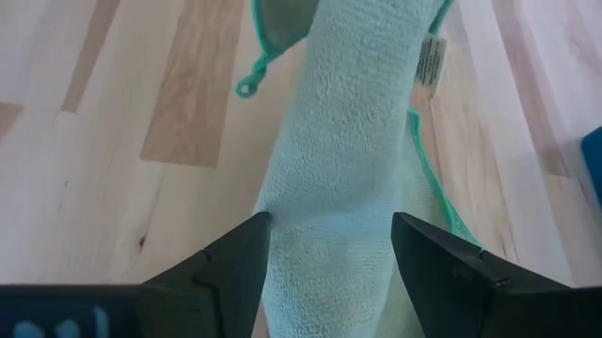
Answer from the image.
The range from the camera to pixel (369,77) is 0.116 meters.
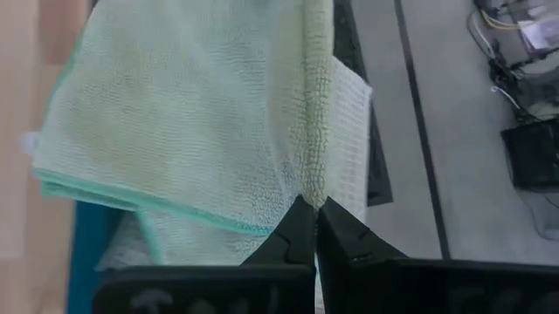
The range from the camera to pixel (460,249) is 1.683 meters.
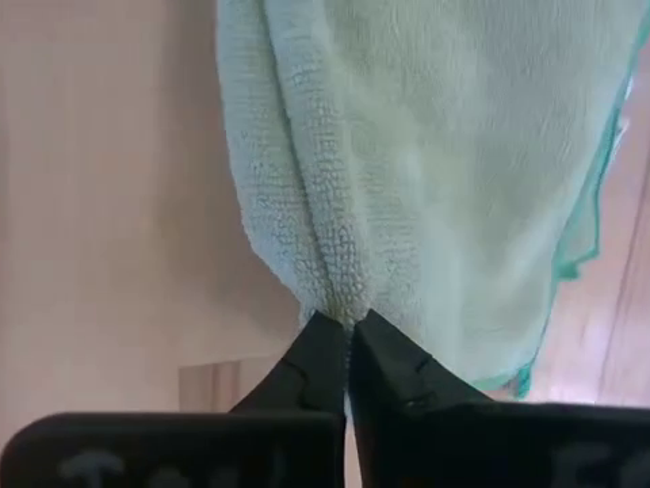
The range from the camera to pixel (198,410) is 0.150 meters.
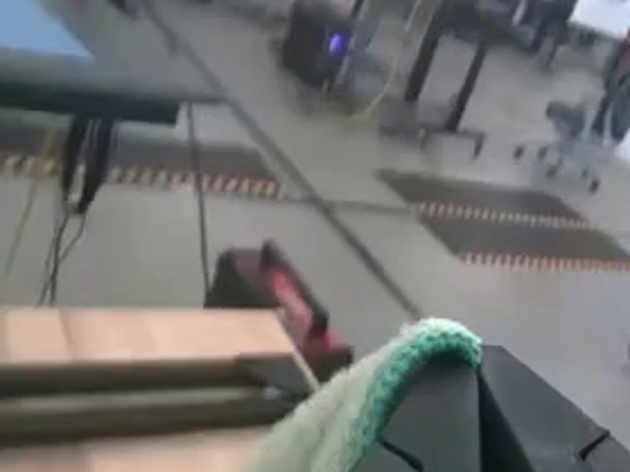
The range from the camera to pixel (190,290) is 2.467 meters.
